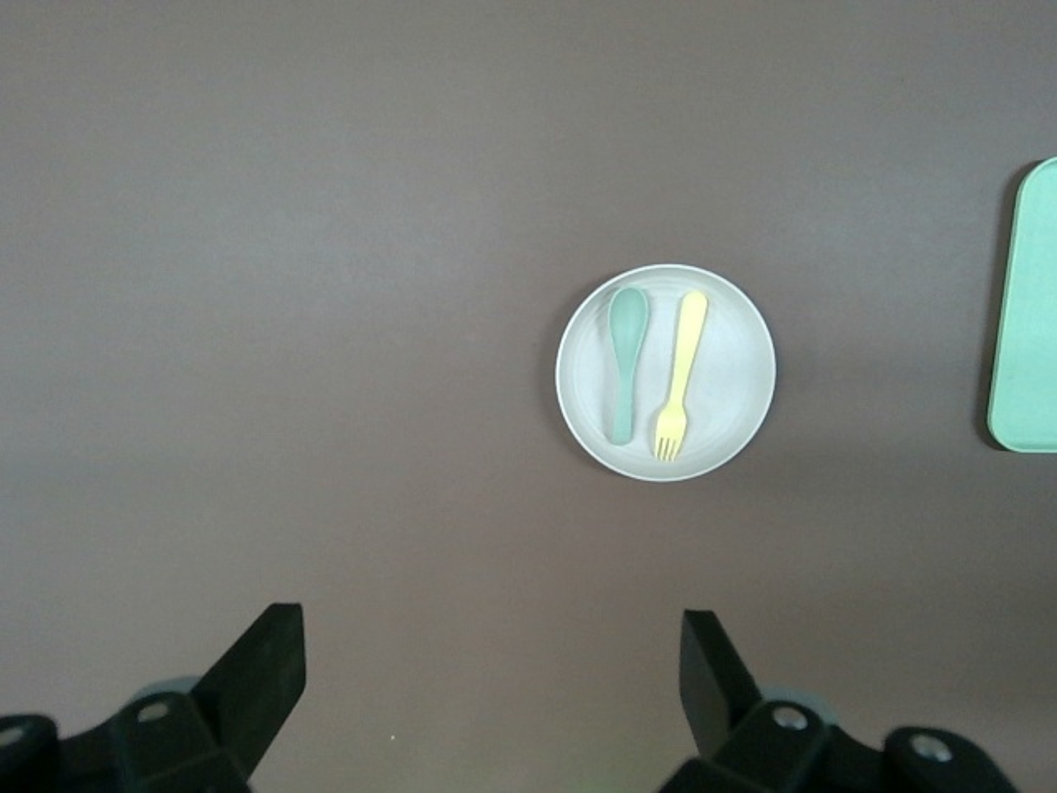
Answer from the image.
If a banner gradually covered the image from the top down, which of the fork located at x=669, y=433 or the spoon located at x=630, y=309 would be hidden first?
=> the spoon
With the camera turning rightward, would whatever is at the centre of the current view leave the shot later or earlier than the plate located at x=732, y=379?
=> earlier
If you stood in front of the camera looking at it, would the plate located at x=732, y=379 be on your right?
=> no
